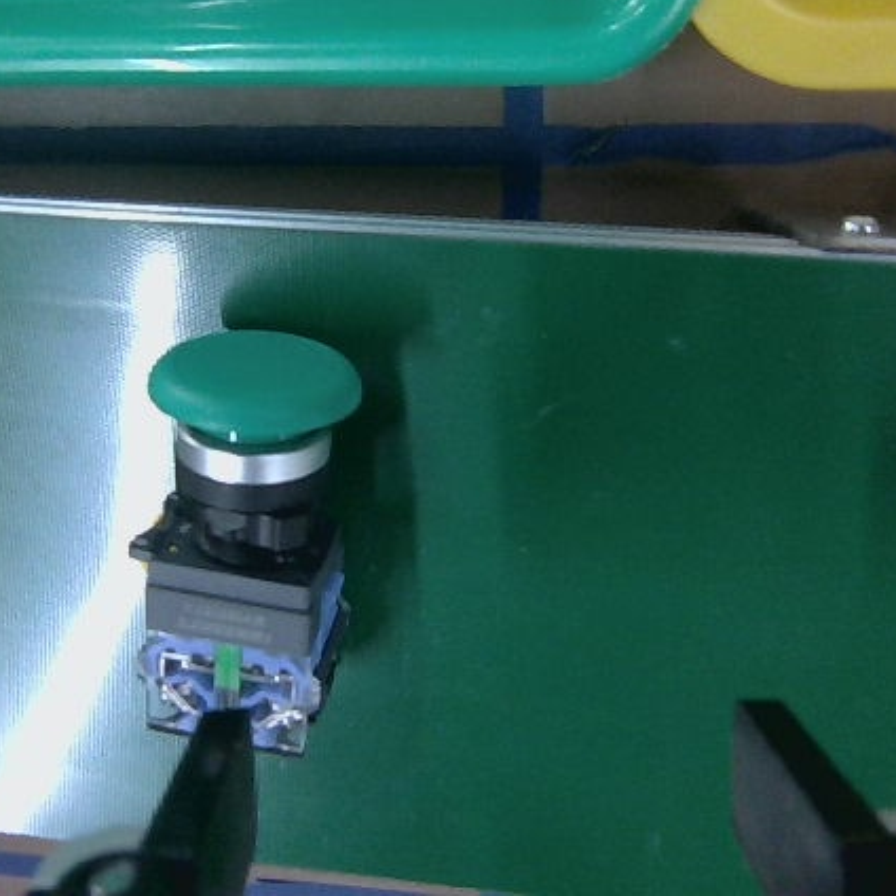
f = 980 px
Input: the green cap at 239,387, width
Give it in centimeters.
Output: roughly 3.7 cm
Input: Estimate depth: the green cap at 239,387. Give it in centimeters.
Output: 17.2 cm or so.
